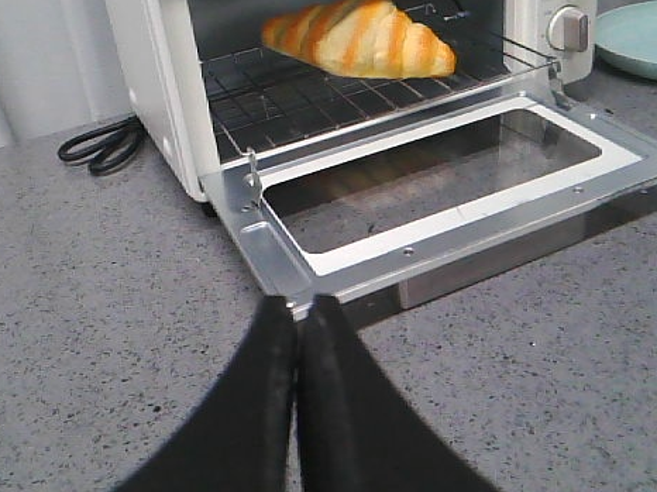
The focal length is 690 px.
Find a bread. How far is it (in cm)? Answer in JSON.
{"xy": [351, 35], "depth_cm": 50.2}
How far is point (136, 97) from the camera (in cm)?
59.8
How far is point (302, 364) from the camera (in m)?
0.091
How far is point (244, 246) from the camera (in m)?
0.416
